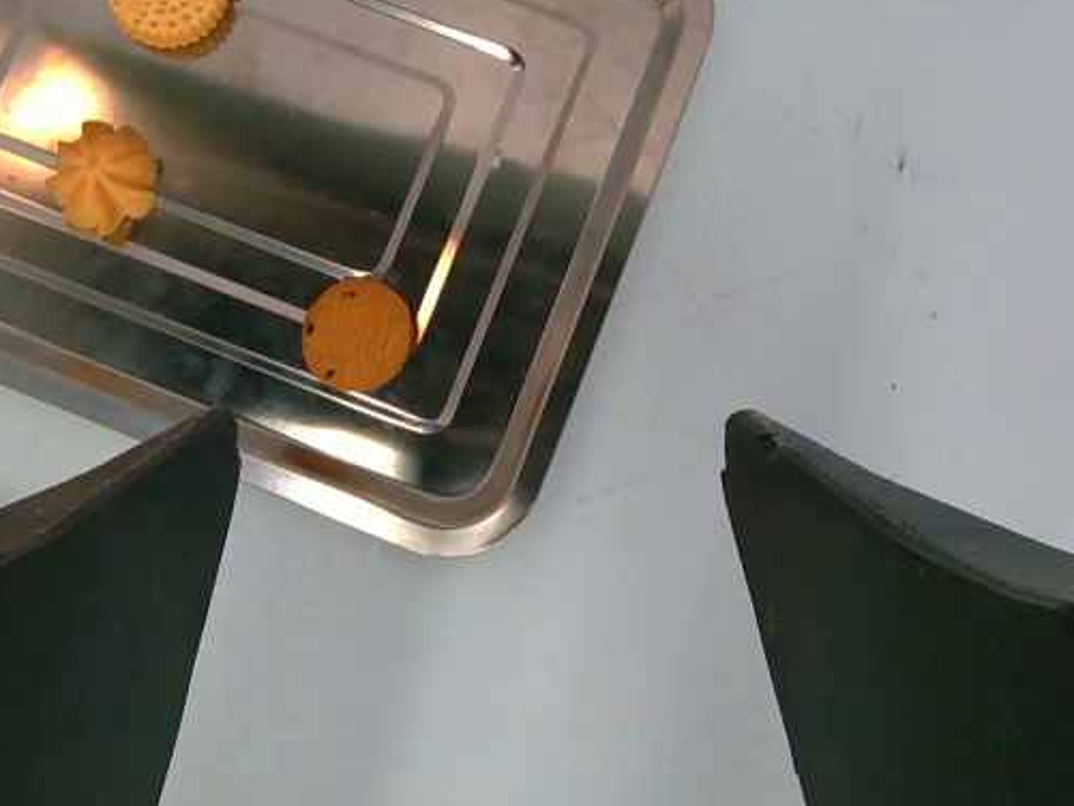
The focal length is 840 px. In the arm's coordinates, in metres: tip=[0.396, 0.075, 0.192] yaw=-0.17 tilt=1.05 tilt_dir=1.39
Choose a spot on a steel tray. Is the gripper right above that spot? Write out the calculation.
Steel tray: pixel (438, 101)
Spot straight below the gripper: (478, 449)
Offset right in the image ≈ -0.015 m
Offset up in the image ≈ 0.136 m
Image right, in the arm's axes = (cos(yaw), sin(yaw)) = (cos(-0.17), sin(-0.17)) = (0.986, -0.169)
Image up, in the arm's axes = (-sin(yaw), cos(yaw)) = (0.169, 0.986)
Move = offset right · image right + offset up · image up = -0.015 · (0.986, -0.169) + 0.136 · (0.169, 0.986) = (0.008, 0.137) m
New position = tip + move = (0.396, 0.075) + (0.008, 0.137) = (0.404, 0.212) m
Length of the move = √(0.008² + 0.137²) = 0.137 m
Lined up (within 0.02 m)? 0.137 ≥ 0.02, so no
